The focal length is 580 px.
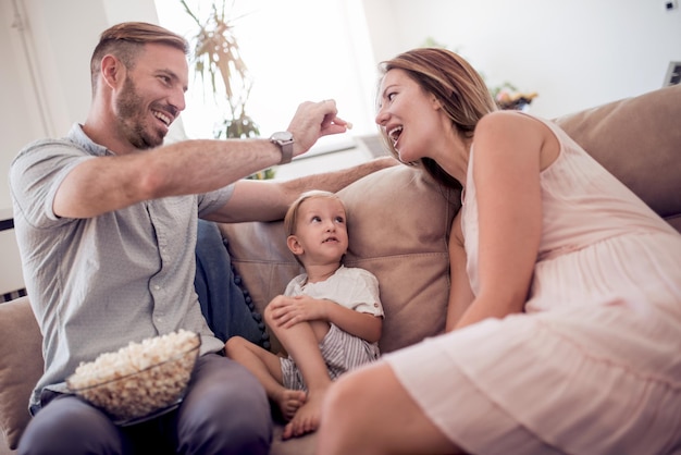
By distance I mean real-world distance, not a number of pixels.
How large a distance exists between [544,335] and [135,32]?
139 centimetres

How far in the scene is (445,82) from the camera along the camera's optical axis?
1484 millimetres

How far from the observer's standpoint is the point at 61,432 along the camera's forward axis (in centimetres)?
109

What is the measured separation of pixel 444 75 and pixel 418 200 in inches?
13.9

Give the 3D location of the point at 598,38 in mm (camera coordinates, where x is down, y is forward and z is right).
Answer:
(-1466, 4484, 2007)

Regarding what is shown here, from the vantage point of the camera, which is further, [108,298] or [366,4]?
[366,4]

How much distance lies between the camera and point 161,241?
5.11 feet

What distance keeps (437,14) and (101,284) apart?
474 cm

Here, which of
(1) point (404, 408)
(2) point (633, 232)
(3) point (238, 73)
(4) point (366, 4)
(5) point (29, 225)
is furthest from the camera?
(4) point (366, 4)

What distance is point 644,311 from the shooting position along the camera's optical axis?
2.87 ft

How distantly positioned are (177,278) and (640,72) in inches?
160

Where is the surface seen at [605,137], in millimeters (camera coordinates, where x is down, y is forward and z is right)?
(-223, 1436, 659)

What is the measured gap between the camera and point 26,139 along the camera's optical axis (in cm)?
308

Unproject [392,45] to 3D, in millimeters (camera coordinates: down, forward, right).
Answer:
(-1762, 5582, 500)

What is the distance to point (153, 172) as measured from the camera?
127cm

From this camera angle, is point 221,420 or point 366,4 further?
point 366,4

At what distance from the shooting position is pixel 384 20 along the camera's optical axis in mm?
5508

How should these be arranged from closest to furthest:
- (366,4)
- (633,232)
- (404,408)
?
(404,408), (633,232), (366,4)

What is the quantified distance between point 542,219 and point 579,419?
1.47 ft

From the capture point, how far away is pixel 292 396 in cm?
141

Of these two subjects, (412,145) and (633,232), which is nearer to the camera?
(633,232)

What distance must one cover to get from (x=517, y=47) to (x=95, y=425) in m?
4.72

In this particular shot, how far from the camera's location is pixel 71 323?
1394mm
